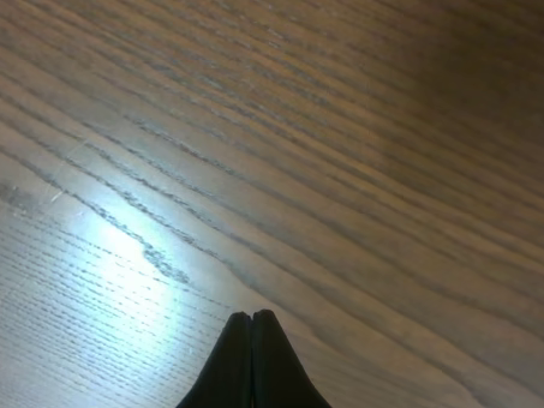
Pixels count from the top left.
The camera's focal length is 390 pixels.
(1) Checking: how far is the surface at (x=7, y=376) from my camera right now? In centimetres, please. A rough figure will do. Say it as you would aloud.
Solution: twenty-two centimetres
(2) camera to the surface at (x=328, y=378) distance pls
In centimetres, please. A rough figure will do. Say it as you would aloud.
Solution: twenty-one centimetres
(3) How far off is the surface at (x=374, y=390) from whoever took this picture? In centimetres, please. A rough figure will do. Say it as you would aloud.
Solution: twenty-one centimetres
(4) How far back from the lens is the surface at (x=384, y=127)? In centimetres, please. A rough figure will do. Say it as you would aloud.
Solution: seventeen centimetres
